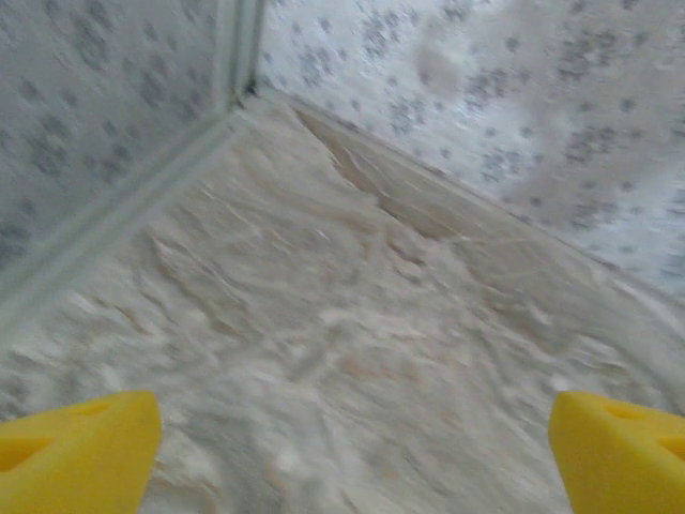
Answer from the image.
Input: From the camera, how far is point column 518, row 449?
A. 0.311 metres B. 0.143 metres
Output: A
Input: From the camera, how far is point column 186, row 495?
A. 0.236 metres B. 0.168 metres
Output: A
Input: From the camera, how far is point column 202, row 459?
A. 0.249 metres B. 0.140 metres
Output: A
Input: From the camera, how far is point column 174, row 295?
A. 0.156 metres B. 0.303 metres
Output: B
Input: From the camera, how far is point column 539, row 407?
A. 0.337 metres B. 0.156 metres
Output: A
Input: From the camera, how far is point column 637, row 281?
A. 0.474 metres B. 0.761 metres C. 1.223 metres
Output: A
